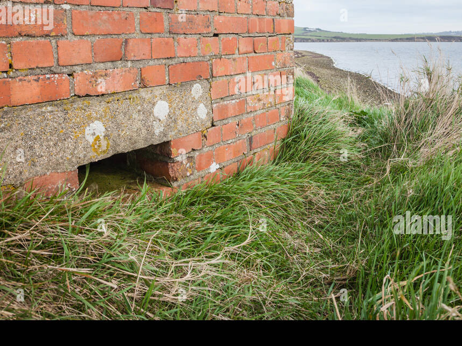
Q1. what depth is the gravel-flecked concrete located at (93, 128) at
A1. Close to 118.1 centimeters.

Q2. Can you estimate how far the gravel-flecked concrete located at (93, 128) is from the red brick located at (21, 21)?
A2. Approximately 32.0 centimeters.

